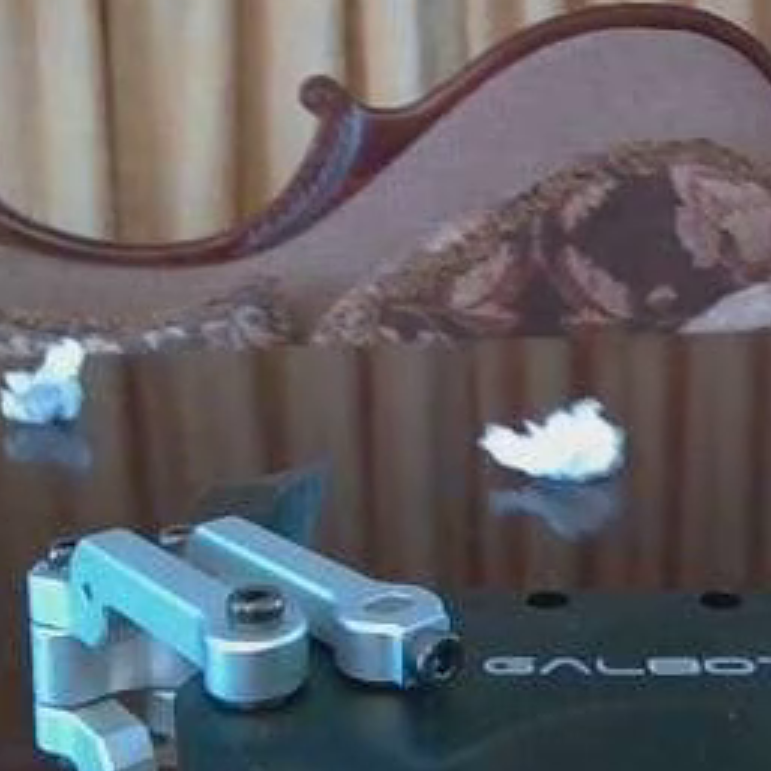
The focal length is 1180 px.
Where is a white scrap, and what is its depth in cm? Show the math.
Position in the image: (577, 442)
Endpoints: (481, 439), (622, 439)
Apparent size = 622 − 481 = 141 px
Physical size ≈ 6.1 cm
Depth = focal length × physical size ÷ apparent size = 1180 × 6.1 ÷ 141 = 51.0 cm
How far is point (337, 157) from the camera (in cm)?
190.7
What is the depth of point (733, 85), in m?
1.904
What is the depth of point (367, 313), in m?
1.641
